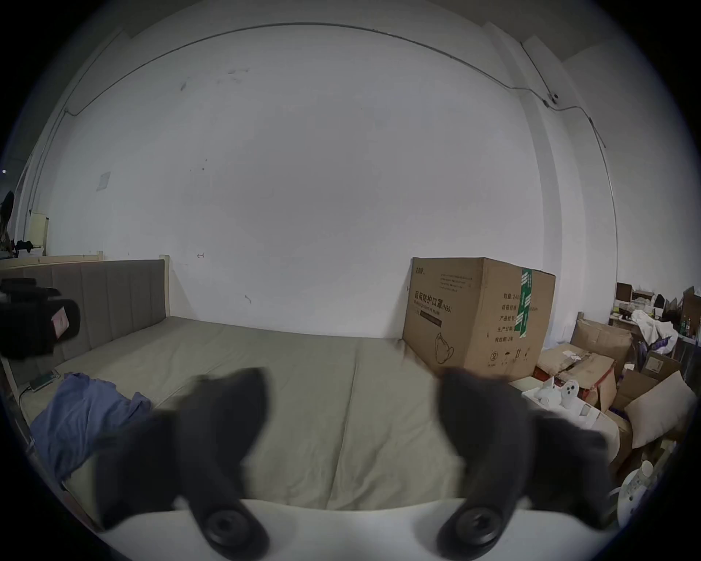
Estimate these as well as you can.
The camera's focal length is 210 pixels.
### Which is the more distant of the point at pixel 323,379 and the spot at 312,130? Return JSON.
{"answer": "spot at 312,130"}

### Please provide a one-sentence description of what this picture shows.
A wide-angle view shows a bed with a grey headboard, a crumpled blue cloth on the left, a large cardboard box on the right, a plain white wall behind, and dark blurred gripper parts in the foreground.

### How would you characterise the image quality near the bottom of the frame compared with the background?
The dark gripper parts near the bottom are partly blurred, while the background is comparatively clear.

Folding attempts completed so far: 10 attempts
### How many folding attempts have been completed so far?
A total of 10 attempts have been completed so far.

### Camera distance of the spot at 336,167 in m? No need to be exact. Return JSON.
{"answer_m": 1.07}

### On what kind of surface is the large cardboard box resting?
A bed or mattress

